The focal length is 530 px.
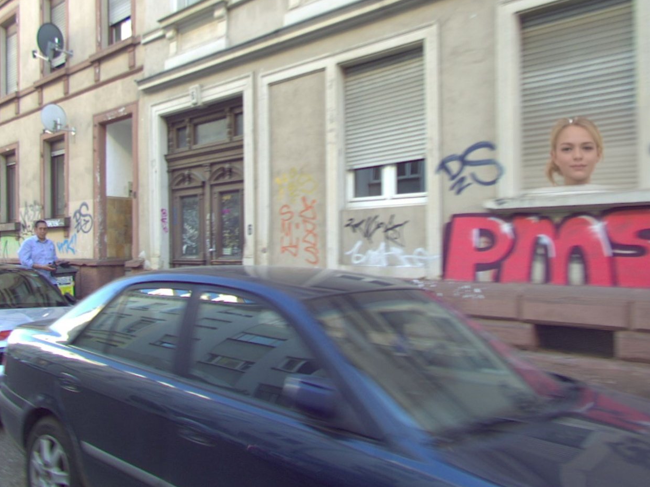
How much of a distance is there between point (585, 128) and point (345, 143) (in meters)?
2.66

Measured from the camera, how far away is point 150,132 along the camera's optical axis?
904 centimetres

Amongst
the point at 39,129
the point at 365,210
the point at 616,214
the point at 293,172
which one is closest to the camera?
the point at 616,214

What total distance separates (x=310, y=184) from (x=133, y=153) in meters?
5.52

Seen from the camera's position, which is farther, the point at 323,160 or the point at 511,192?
the point at 323,160

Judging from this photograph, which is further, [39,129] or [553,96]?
[39,129]

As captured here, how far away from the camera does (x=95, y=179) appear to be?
33.4ft

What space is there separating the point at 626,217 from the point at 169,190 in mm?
6843

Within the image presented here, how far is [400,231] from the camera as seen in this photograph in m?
6.22

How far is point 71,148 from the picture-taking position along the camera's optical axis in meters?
10.8

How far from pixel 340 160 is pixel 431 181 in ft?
3.78

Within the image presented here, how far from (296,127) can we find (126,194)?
5136 mm

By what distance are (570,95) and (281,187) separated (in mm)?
3620

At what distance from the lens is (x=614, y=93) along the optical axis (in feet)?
16.9

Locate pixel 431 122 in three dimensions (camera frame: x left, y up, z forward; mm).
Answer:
(-1174, 1317, 5996)

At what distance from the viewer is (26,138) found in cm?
1209

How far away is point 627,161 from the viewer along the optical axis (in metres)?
5.62

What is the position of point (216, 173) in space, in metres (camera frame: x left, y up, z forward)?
(1.77, 1.10, 8.37)

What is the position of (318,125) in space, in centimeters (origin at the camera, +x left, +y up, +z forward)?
(10, 152, 696)

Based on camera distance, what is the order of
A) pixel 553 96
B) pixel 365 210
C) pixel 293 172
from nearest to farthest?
pixel 553 96
pixel 365 210
pixel 293 172

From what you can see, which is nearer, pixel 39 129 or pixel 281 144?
pixel 281 144

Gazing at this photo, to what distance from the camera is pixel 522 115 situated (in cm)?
544

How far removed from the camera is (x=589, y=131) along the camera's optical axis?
227 inches
